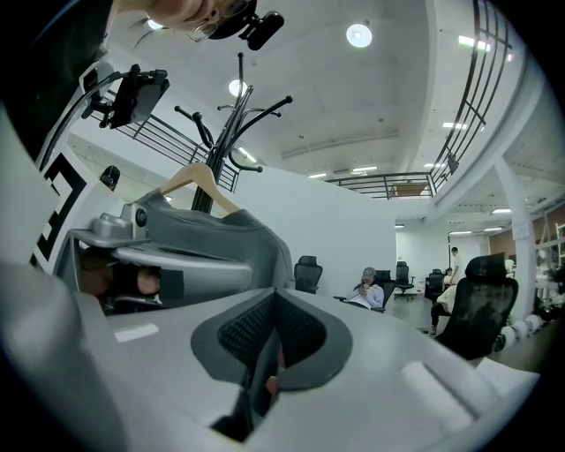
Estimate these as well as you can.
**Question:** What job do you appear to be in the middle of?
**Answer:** Handling clothing on a hanger

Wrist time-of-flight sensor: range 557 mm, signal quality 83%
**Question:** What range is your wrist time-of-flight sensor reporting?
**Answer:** My wrist time-of-flight sensor is reporting a range of 557 mm.

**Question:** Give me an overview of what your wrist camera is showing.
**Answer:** The view is a wide fisheye shot of a bright, white-walled indoor space with high ceilings and railings on an upper level. A gripper fills the foreground, with a dark garment on a wooden hanger and a black coat stand just beyond it. Further back there are office chairs and a few people, one of them seated and wearing a cap.

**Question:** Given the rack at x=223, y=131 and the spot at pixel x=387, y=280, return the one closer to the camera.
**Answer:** The rack at x=223, y=131.

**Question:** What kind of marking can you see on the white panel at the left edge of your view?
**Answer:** A blocky black-and-white pattern

